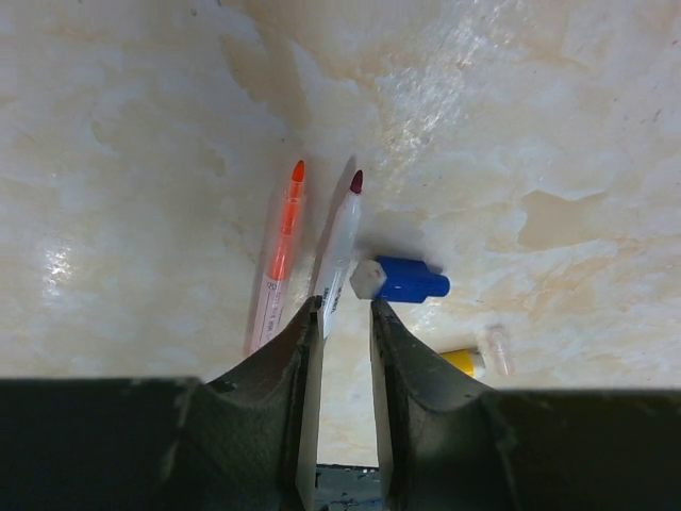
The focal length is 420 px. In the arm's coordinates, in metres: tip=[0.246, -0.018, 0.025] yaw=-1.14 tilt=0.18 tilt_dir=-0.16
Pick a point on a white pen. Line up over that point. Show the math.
White pen: at (336, 258)
Going straight down, the gripper lands at: (346, 288)
Offset right in the image ≈ -0.003 m
Offset up in the image ≈ 0.016 m
Image right, in the arm's axes = (cos(yaw), sin(yaw)) = (cos(-1.14), sin(-1.14)) = (0.418, -0.909)
Image up, in the arm's axes = (-sin(yaw), cos(yaw)) = (0.909, 0.418)
Move = offset right × image right + offset up × image up = -0.003 × (0.418, -0.909) + 0.016 × (0.909, 0.418) = (0.013, 0.009) m
Target = tip + move = (0.246, -0.018) + (0.013, 0.009) = (0.259, -0.009) m
Distance to move = √(0.013² + 0.009²) = 0.016 m
Lined up to begin with (within 0.02 m)? 0.016 < 0.02, so yes
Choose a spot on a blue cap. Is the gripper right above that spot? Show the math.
Blue cap: at (412, 282)
Going straight down, the gripper lands at: (346, 288)
Offset right in the image ≈ 0.024 m
Offset up in the image ≈ 0.006 m
Image right, in the arm's axes = (cos(yaw), sin(yaw)) = (cos(-1.14), sin(-1.14)) = (0.418, -0.909)
Image up, in the arm's axes = (-sin(yaw), cos(yaw)) = (0.909, 0.418)
Move = offset right × image right + offset up × image up = 0.024 × (0.418, -0.909) + 0.006 × (0.909, 0.418) = (0.015, -0.019) m
Target = tip + move = (0.246, -0.018) + (0.015, -0.019) = (0.261, -0.037) m
Distance to move = √(0.015² + (-0.019)²) = 0.024 m
Lined up (within 0.02 m)? 0.024 ≥ 0.02, so no
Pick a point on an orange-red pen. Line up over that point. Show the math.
Orange-red pen: at (282, 240)
Going straight down, the gripper lands at: (346, 288)
Offset right in the image ≈ -0.021 m
Offset up in the image ≈ 0.023 m
Image right, in the arm's axes = (cos(yaw), sin(yaw)) = (cos(-1.14), sin(-1.14)) = (0.418, -0.909)
Image up, in the arm's axes = (-sin(yaw), cos(yaw)) = (0.909, 0.418)
Move = offset right × image right + offset up × image up = -0.021 × (0.418, -0.909) + 0.023 × (0.909, 0.418) = (0.012, 0.029) m
Target = tip + move = (0.246, -0.018) + (0.012, 0.029) = (0.258, 0.011) m
Distance to move = √(0.012² + 0.029²) = 0.031 m
Lined up to begin with (within 0.02 m)? 0.031 ≥ 0.02, so no
